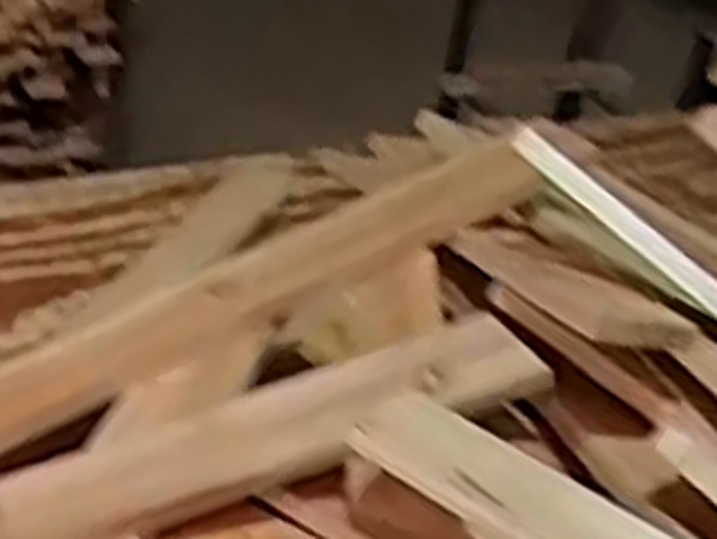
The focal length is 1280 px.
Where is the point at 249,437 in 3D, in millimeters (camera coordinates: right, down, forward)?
(-60, 92, 700)

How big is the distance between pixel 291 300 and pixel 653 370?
0.740ft

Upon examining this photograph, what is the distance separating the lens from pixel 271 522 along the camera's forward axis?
27.99 inches

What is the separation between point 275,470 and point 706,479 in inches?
8.50

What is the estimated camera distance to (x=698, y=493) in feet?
2.080

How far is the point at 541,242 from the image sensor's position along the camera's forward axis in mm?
871

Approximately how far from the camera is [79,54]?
2.250m

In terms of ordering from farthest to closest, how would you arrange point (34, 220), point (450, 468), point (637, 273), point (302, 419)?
1. point (34, 220)
2. point (637, 273)
3. point (302, 419)
4. point (450, 468)

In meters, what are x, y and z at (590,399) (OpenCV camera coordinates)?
(0.132, 0.074, 0.747)

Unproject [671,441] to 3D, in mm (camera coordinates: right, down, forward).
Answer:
(151, 84, 641)

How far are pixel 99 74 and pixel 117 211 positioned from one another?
119.2 cm

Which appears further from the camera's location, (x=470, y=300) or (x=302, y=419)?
(x=470, y=300)

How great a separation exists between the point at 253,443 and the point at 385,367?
0.086 meters

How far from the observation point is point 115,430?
69.5 cm

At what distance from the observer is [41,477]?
677 millimetres

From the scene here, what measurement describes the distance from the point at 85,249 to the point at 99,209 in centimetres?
9.2

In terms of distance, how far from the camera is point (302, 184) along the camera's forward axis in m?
1.297

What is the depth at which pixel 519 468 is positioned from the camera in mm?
624

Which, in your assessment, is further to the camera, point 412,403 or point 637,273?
point 637,273

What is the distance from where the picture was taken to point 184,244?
1.100 m

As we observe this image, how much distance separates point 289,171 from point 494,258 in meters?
0.560

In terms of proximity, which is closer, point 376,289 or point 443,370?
point 443,370

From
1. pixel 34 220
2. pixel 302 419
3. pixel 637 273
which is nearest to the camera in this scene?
pixel 302 419
